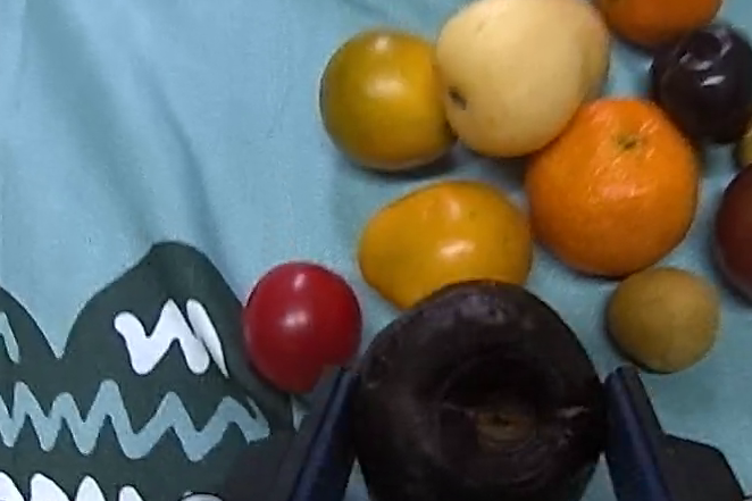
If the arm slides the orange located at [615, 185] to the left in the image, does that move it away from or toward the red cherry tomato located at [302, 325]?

toward

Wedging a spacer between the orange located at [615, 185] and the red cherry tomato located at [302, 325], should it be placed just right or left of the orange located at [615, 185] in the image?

left

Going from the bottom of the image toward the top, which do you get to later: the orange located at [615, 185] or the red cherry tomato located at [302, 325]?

the orange

